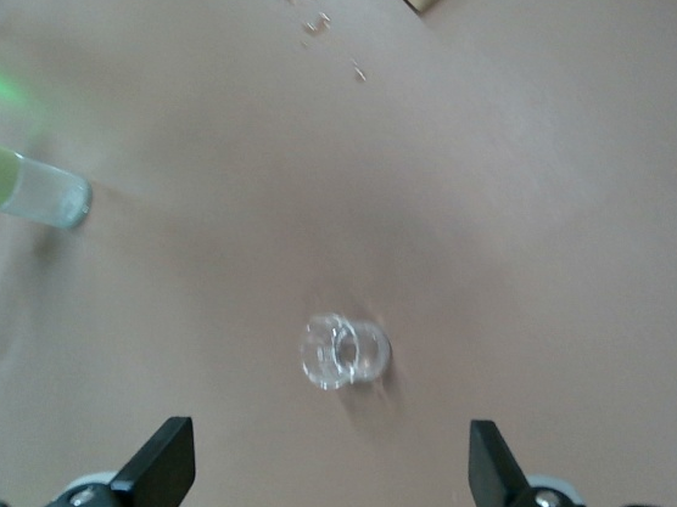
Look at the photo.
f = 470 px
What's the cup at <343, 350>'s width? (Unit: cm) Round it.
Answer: Around 6 cm, I'd say.
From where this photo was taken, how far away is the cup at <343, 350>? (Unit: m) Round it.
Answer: Roughly 0.37 m from the viewpoint.
